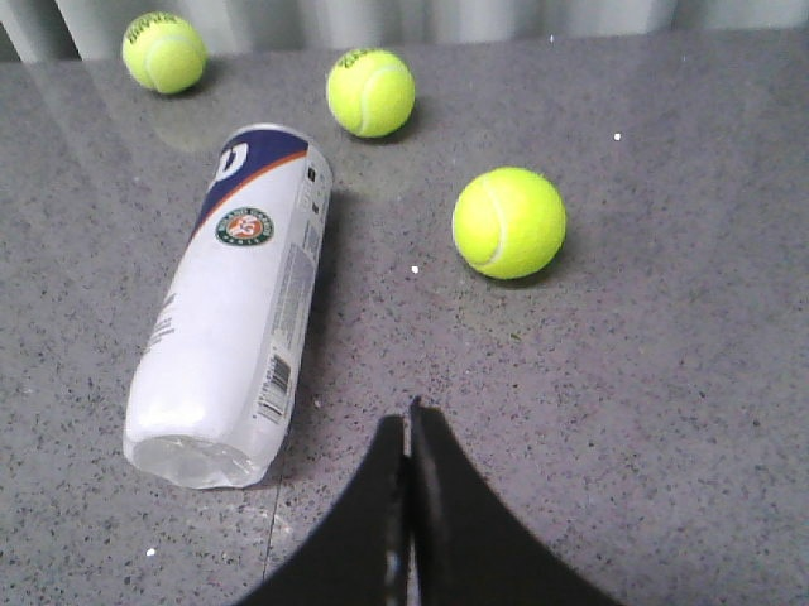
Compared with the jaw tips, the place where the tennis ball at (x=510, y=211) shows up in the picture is higher.
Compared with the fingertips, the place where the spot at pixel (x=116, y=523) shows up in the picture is lower.
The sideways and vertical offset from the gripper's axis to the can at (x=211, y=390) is 8.5 cm left and 6.5 cm down.
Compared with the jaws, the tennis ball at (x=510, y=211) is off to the right.
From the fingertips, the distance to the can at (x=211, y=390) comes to 17.5 cm.
